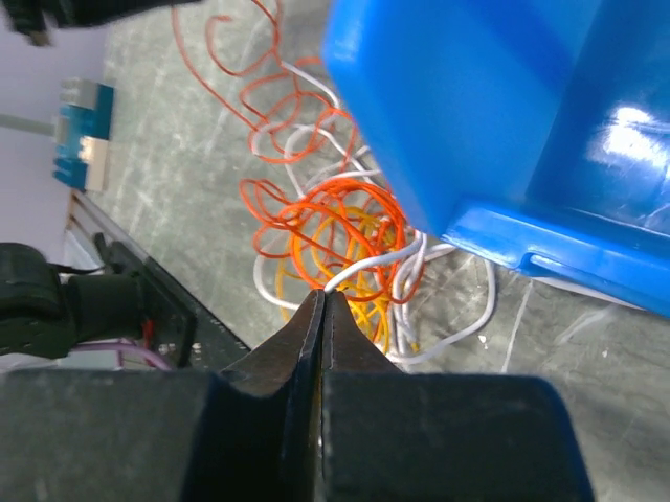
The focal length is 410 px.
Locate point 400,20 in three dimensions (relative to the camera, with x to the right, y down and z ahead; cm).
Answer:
(1.2, -4.8, 8.6)

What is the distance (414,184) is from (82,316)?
0.349m

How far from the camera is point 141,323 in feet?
1.277

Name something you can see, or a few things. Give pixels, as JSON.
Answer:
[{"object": "white strand", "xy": [362, 267]}]

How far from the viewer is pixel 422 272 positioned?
192 mm

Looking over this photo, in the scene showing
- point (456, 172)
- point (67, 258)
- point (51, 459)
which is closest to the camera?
point (51, 459)

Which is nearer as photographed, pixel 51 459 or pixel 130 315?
pixel 51 459

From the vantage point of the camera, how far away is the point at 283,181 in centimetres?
27.4

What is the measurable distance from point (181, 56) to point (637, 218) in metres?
0.383

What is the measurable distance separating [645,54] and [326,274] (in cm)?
16.7

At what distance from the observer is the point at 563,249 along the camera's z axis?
108mm

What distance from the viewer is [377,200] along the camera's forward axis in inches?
8.06

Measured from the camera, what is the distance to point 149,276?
1.304 feet

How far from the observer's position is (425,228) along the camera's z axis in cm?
13.0

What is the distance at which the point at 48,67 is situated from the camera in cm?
51.4

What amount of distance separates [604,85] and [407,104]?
97 millimetres

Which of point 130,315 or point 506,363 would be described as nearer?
point 506,363

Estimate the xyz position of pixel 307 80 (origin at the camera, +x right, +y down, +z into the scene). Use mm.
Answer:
(-23, -107, 260)
